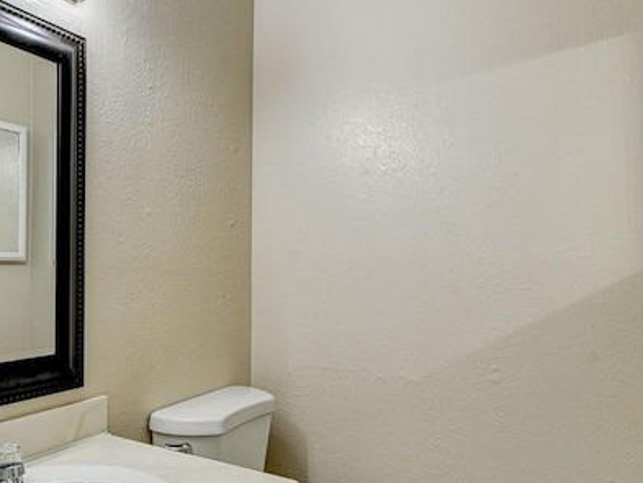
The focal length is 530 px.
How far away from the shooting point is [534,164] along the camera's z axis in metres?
1.58

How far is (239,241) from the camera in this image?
1.84m

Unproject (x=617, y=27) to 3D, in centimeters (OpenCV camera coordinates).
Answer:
(76, -55, 153)

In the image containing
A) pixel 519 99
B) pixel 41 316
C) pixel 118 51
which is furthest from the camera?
pixel 519 99

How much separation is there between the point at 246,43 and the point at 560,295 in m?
1.31

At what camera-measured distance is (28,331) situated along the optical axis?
111cm

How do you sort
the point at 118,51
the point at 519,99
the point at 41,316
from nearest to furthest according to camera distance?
the point at 41,316 → the point at 118,51 → the point at 519,99

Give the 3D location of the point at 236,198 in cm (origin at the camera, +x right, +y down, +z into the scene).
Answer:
(-30, -15, 183)

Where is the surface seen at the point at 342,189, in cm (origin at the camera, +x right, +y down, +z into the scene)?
(6, -17, 179)

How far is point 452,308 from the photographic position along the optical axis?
164cm

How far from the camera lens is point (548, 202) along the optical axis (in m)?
1.56

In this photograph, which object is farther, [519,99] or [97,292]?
[519,99]

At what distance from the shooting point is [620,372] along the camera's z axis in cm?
148

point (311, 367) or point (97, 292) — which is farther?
point (311, 367)

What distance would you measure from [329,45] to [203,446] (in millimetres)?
1343

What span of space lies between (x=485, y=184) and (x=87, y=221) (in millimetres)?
1116

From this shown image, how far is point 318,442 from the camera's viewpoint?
1781mm

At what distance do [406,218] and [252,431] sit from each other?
814 mm

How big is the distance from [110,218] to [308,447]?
104cm

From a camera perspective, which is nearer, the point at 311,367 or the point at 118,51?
the point at 118,51

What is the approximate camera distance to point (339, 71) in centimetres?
182

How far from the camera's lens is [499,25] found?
64.7 inches

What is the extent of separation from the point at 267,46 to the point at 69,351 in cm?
129
